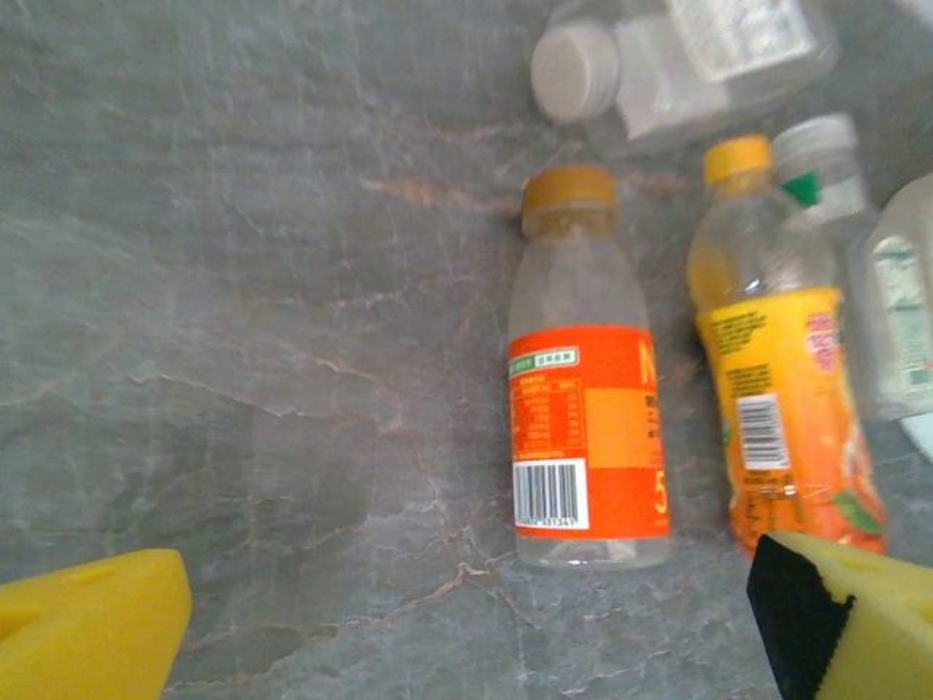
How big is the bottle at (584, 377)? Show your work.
Actual span: about 16.0 cm
Edge pixels: (575, 166), (594, 568)
Apparent span = sqrt((594 - 575)^2 + (568 - 166)^2) = 402 px
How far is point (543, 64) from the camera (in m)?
0.259
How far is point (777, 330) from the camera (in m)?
0.253
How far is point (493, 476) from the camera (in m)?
0.247
